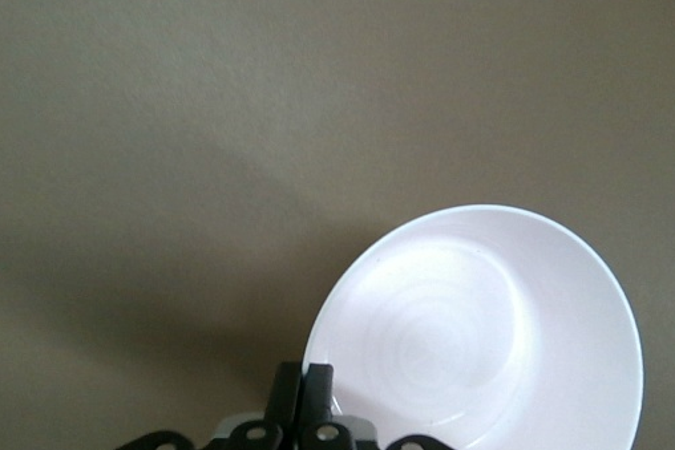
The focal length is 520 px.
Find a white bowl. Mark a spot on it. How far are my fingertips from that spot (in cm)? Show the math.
Where the fingertips would meet: pixel (304, 394), depth ≈ 16.4 cm
White bowl: pixel (479, 332), depth ≈ 19.9 cm
Ahead = object depth − fingertip depth = 19.9 − 16.4 = 3.5 cm
Right of the fingertips ≈ 6.6 cm
Down from the fingertips ≈ -1.1 cm
Total distance = √(ahead² + right² + down²) = √(3.5² + 6.6² + (-1.1)²) = 7.6 cm
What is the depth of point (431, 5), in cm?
27.0
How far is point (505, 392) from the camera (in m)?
0.197
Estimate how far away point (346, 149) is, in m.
0.265
